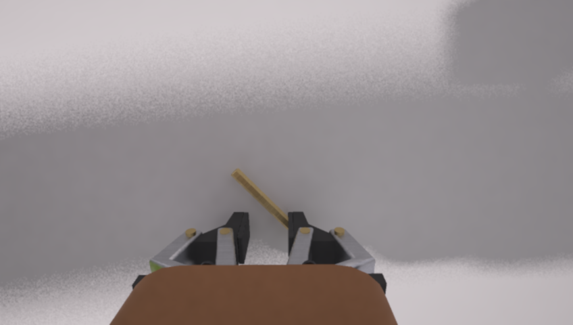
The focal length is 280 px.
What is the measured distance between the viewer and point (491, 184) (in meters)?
0.17

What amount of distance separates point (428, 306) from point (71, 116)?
224 millimetres

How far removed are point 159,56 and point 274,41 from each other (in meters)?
0.05

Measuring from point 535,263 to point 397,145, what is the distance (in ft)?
0.42

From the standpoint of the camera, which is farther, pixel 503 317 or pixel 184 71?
pixel 503 317

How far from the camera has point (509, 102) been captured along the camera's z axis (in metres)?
0.16

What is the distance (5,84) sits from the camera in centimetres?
12.4

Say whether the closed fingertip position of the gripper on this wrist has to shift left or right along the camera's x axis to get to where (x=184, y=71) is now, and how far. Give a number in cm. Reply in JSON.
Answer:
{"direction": "left", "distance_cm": 3.9}

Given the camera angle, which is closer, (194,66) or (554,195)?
(194,66)

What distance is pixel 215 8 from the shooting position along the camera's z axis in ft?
0.43

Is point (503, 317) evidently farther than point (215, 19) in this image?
Yes

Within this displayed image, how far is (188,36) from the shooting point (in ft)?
0.43

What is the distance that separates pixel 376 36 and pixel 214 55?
8.1 centimetres

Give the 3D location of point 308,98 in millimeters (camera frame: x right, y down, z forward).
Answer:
(11, -32, 144)

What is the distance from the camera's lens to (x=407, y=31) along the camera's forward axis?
0.14 metres

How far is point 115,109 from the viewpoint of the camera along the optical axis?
132mm

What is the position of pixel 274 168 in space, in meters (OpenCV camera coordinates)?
(-0.006, 0.003, 0.148)

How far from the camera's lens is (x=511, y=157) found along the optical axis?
166 mm

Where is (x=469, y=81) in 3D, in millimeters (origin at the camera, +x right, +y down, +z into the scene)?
(100, -44, 154)

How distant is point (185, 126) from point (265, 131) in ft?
0.13

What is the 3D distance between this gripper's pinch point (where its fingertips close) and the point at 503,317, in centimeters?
17.3

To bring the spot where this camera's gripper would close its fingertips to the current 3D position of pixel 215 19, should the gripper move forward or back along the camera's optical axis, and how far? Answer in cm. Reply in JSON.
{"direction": "back", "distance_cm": 1.8}

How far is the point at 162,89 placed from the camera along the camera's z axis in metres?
0.13

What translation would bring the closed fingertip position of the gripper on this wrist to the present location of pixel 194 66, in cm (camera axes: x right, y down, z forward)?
(-3.4, -7.8, -1.6)

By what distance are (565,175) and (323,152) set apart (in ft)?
0.51
